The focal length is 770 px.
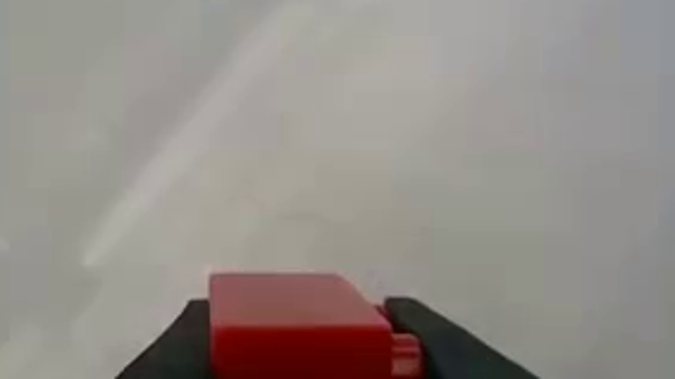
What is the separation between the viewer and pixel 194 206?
0.23 meters

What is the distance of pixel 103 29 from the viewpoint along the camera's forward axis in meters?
0.24

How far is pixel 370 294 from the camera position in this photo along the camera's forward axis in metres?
0.24

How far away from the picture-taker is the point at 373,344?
0.08 m

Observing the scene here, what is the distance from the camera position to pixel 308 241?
0.778 ft

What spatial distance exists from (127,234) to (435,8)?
0.12 m

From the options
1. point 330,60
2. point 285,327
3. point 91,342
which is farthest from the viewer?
point 330,60

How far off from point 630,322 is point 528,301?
0.03m

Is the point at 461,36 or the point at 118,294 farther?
the point at 461,36

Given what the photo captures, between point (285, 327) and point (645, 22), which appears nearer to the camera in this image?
point (285, 327)

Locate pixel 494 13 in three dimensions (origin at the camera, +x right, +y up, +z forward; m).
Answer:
(0.048, 0.055, 0.255)

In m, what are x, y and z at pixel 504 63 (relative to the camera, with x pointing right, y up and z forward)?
(0.050, 0.039, 0.253)

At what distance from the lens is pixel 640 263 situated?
0.25 metres

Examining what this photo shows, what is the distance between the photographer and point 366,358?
79 millimetres

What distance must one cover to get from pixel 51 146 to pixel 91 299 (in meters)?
0.05

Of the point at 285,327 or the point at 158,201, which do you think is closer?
the point at 285,327

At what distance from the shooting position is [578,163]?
25.0 cm

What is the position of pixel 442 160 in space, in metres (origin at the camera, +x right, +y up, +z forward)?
(0.031, 0.009, 0.246)

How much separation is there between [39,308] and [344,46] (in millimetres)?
125

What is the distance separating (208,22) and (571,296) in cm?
13.9

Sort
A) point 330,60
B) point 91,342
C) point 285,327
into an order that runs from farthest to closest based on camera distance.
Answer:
point 330,60
point 91,342
point 285,327

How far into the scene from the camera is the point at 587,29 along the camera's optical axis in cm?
25.8
